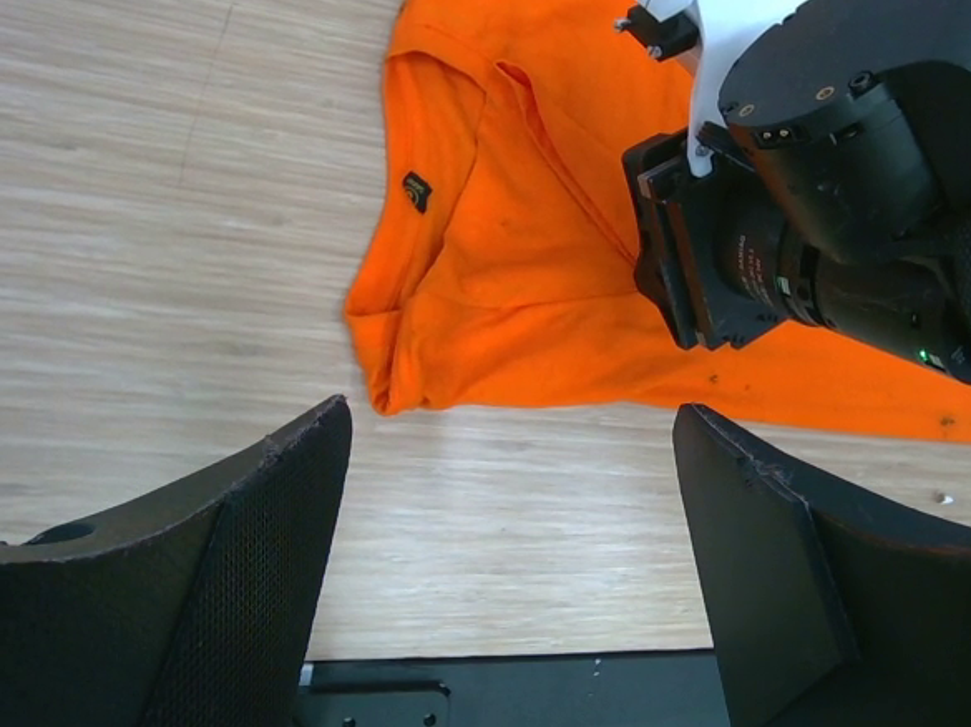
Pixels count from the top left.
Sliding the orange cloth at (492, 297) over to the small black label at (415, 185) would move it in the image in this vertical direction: up.
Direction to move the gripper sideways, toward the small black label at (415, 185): left.
